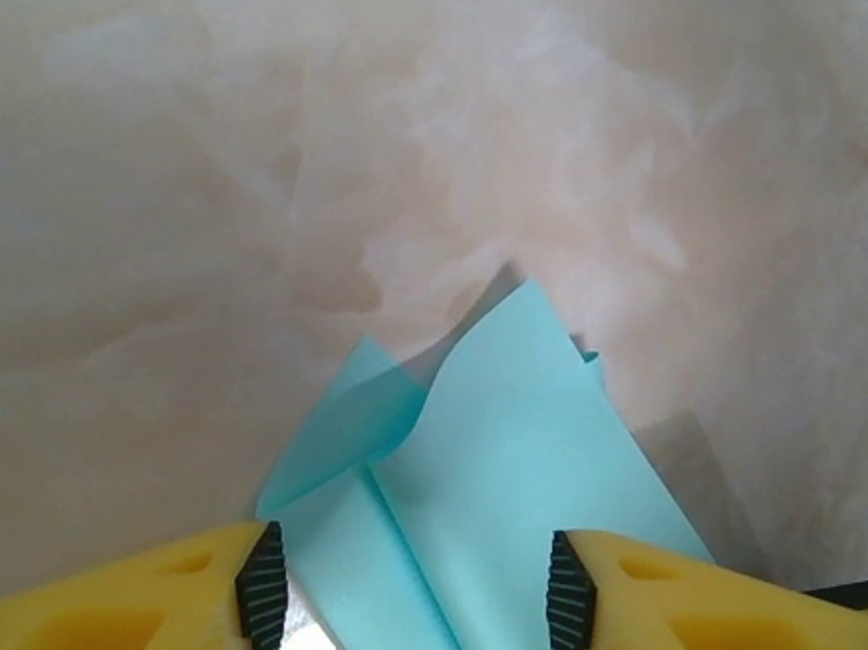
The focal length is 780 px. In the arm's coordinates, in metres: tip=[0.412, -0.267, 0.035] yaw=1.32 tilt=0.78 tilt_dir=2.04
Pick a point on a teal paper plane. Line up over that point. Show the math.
Teal paper plane: at (487, 470)
Spot straight below the gripper: (344, 531)
Offset right in the image ≈ 0.024 m
Offset up in the image ≈ 0.005 m
Image right, in the arm's axes = (cos(yaw), sin(yaw)) = (cos(1.32), sin(1.32)) = (0.248, 0.969)
Image up, in the arm's axes = (-sin(yaw), cos(yaw)) = (-0.969, 0.248)
Move = offset right × image right + offset up × image up = 0.024 × (0.248, 0.969) + 0.005 × (-0.969, 0.248) = (0.001, 0.024) m
Goal = tip + move = (0.412, -0.267) + (0.001, 0.024) = (0.413, -0.243) m
Distance to move = √(0.001² + 0.024²) = 0.024 m
Lined up to begin with (within 0.02 m)? 0.024 ≥ 0.02, so no
